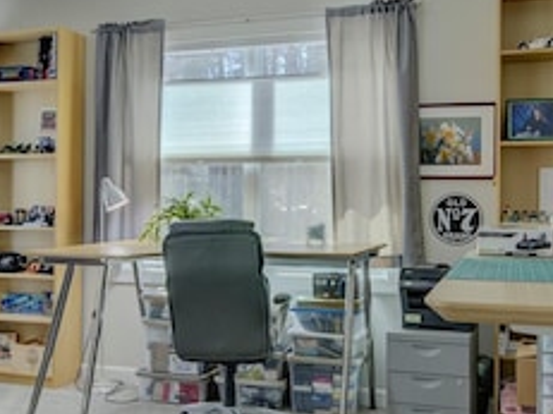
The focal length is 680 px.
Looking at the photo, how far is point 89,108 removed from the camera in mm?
4609

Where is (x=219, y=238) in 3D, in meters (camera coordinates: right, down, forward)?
(-0.25, 0.13, 3.05)

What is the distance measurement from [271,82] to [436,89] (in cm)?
102

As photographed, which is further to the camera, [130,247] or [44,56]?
[44,56]

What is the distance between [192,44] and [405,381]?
2.43 m

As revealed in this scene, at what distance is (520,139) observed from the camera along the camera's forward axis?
3484 millimetres

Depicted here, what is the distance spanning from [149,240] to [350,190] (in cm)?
118

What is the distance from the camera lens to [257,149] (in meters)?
4.22

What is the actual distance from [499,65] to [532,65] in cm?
29

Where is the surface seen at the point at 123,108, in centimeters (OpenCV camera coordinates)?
(-99, -64, 439)

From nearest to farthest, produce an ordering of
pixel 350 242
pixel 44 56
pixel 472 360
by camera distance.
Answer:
pixel 472 360 < pixel 350 242 < pixel 44 56

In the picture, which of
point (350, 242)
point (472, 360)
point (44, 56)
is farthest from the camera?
point (44, 56)

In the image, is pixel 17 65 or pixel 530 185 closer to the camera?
pixel 530 185

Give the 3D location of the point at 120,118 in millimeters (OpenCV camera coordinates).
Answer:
(-1002, -579, 4393)

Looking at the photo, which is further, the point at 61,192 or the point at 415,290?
the point at 61,192

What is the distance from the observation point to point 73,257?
10.2 feet

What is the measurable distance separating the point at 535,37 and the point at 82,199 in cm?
299

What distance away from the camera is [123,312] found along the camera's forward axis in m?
4.49

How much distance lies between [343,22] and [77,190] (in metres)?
2.07

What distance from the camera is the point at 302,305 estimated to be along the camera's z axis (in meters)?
3.77

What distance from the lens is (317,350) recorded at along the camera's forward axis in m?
3.70

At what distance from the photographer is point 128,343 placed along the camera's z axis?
14.7 feet

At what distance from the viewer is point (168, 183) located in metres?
4.42
